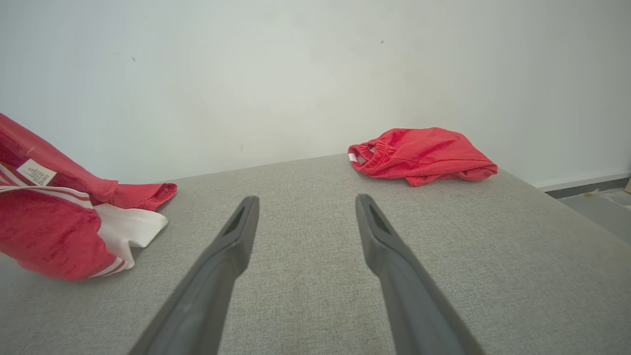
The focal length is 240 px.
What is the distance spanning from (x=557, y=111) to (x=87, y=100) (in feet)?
4.154

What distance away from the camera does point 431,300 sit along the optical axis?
6.2 centimetres

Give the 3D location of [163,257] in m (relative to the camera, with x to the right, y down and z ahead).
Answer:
(-0.172, 0.068, 0.266)

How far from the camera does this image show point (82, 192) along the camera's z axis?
0.253 meters

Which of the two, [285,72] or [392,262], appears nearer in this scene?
[392,262]

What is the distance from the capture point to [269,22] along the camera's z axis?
1.724ft

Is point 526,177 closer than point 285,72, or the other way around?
point 285,72

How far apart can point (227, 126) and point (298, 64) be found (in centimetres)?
23.6

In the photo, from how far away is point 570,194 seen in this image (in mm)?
797

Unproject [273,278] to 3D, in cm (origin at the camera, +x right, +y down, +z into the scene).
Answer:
(-4.2, 7.8, 23.0)

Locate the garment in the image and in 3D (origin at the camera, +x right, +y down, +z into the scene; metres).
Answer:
[54,231], at (-0.262, 0.034, 0.227)

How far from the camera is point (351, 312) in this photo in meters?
0.196

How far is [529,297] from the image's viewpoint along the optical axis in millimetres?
190

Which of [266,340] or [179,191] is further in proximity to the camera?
[179,191]

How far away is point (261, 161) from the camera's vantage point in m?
0.667

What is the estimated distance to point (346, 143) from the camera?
0.663 meters

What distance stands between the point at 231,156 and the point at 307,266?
0.506 meters

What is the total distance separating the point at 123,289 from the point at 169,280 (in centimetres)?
4.7
